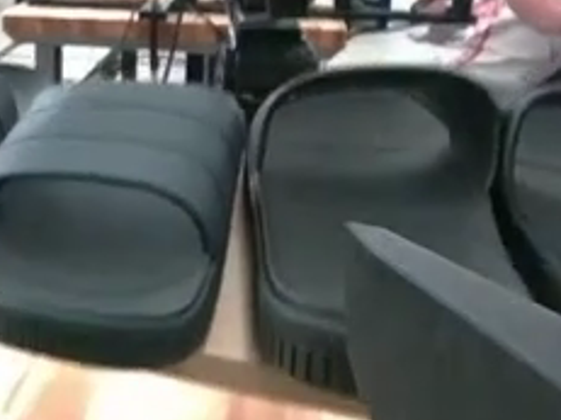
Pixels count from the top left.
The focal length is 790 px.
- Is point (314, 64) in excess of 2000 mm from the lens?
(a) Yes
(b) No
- b
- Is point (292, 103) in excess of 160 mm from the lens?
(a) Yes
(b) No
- a
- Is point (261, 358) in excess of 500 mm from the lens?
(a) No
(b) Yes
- a
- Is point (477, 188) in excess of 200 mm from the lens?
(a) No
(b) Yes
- b
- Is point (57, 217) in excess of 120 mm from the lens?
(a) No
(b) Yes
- b
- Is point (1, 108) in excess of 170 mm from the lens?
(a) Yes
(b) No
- a
